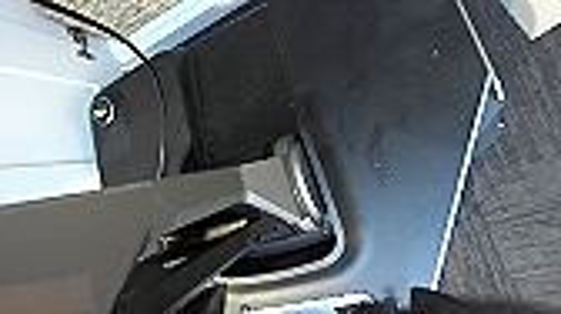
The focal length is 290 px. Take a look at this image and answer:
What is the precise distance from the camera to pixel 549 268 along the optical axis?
60.2 centimetres

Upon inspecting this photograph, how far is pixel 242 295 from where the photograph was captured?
441 millimetres

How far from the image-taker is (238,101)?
0.496 meters

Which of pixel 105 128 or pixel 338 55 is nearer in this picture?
pixel 338 55

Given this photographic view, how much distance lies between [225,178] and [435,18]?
0.346 meters

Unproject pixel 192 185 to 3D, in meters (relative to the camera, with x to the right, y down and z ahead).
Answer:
(-0.057, 0.018, 0.205)

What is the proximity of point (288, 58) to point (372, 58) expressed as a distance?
0.126 metres

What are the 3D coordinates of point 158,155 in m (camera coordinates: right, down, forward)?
(-0.207, -0.008, 0.531)

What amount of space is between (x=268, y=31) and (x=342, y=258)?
1.211 feet

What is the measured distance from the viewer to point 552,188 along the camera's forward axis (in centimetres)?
58.5

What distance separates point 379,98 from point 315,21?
154mm

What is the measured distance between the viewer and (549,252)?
1.967ft

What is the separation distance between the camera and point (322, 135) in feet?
1.384

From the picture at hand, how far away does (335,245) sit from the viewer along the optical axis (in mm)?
393

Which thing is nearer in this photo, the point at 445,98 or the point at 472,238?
the point at 445,98

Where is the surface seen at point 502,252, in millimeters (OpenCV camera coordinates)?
(500, 202, 629)

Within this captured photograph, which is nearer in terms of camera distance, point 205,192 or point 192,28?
point 205,192

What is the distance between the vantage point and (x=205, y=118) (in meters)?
0.519

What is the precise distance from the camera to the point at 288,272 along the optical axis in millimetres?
411

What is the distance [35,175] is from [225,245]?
1.584ft

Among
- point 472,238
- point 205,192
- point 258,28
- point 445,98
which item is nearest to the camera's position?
point 205,192

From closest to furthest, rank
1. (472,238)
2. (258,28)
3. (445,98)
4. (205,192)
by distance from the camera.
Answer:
(205,192) < (445,98) < (258,28) < (472,238)

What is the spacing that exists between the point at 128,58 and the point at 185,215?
727mm
